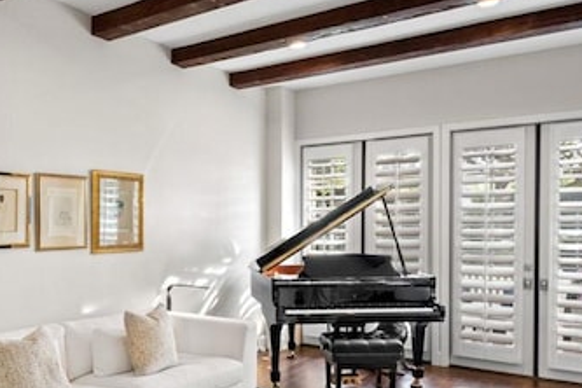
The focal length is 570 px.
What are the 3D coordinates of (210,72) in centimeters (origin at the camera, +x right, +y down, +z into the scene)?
(-81, -120, 561)

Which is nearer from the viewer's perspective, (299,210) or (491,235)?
(491,235)

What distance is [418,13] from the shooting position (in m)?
4.05

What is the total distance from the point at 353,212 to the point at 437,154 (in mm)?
1427

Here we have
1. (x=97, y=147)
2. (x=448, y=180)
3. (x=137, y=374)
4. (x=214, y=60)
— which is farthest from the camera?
(x=448, y=180)

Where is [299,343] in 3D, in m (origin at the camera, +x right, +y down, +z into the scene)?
(0.08, 1.69, 6.49)

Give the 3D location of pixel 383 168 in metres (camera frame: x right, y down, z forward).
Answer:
(0.94, -0.26, 6.20)

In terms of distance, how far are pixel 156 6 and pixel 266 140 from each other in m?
2.77

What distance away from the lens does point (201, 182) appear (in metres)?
5.40

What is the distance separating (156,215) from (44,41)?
170cm

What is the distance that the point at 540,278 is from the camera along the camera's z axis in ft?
17.9

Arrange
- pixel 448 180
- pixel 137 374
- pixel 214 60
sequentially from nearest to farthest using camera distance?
pixel 137 374 < pixel 214 60 < pixel 448 180

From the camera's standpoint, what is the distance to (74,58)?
406 centimetres

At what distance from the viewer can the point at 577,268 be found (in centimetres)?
531

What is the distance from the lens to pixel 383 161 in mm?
6198

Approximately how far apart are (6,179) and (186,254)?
1.99 meters

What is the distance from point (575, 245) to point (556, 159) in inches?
30.3

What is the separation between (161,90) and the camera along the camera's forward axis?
4.94 metres

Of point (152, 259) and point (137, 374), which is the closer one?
point (137, 374)

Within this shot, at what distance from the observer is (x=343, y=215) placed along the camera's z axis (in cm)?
490

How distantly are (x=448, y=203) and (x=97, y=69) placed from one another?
3586 mm

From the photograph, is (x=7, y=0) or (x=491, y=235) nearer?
(x=7, y=0)

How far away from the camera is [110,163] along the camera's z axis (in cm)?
435
